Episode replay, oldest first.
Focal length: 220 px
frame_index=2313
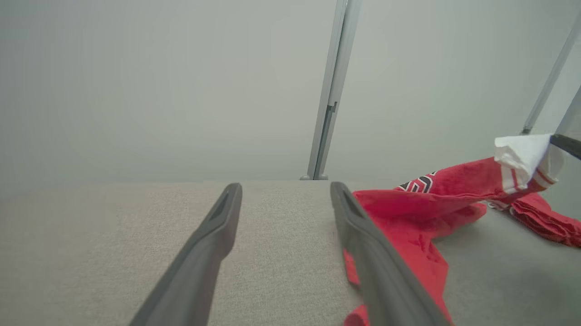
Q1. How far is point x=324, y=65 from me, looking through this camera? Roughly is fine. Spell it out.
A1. sixty-seven centimetres

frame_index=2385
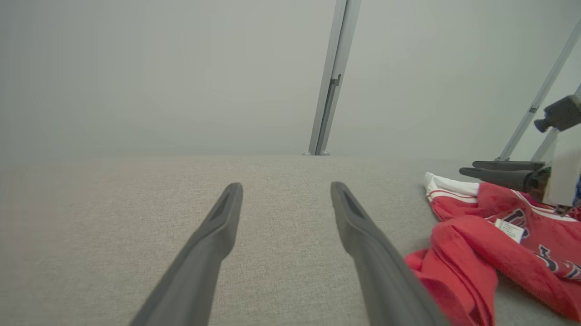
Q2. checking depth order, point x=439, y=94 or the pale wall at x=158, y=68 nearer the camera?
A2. the pale wall at x=158, y=68

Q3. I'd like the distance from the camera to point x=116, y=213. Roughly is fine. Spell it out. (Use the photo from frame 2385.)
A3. twenty-five centimetres

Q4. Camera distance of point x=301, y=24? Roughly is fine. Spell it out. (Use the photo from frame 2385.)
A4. fifty-nine centimetres

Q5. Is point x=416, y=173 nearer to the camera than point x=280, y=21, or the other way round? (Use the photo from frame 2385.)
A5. point x=416, y=173

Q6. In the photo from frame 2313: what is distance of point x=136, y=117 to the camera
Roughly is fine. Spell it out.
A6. fifty-nine centimetres

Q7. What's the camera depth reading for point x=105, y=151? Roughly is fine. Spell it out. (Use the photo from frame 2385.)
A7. sixty-one centimetres

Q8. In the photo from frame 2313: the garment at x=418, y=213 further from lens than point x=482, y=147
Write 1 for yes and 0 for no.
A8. 0

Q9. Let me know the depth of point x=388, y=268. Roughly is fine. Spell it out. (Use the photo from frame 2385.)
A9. six centimetres

